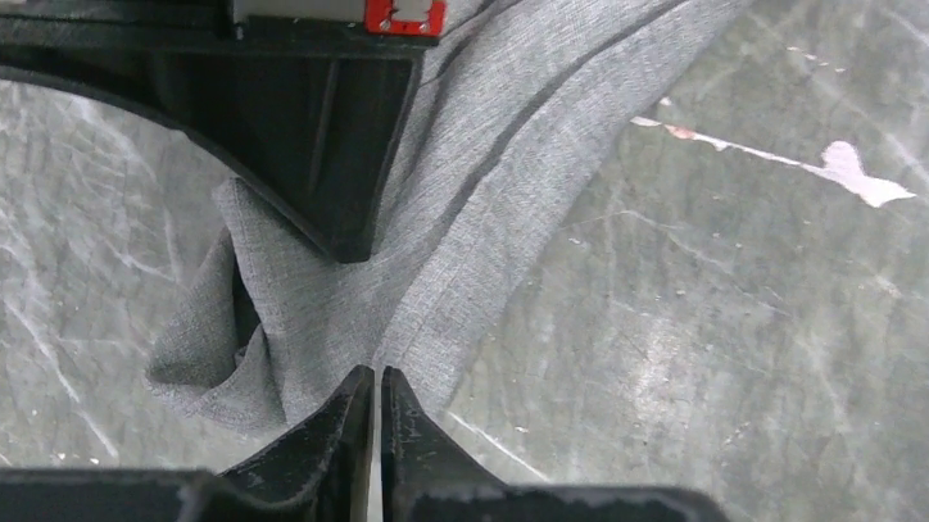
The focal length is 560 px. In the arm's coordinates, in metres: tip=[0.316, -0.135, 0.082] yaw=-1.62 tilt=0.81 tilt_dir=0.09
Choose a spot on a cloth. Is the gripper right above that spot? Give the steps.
Cloth: at (547, 68)
Going straight down, the gripper lands at: (407, 342)
Offset right in the image ~ 0.048 m
Offset up in the image ~ 0.097 m
Image right, in the arm's axes = (cos(yaw), sin(yaw)) = (cos(-1.62), sin(-1.62)) = (-0.049, -0.999)
Image up, in the arm's axes = (-sin(yaw), cos(yaw)) = (0.999, -0.049)
Move = offset right * image right + offset up * image up = 0.048 * (-0.049, -0.999) + 0.097 * (0.999, -0.049) = (0.095, -0.053) m
Target = tip + move = (0.316, -0.135) + (0.095, -0.053) = (0.411, -0.188) m
Length of the move = sqrt(0.095**2 + (-0.053)**2) = 0.109 m
Lined up (within 0.02 m)? 0.109 >= 0.02, so no
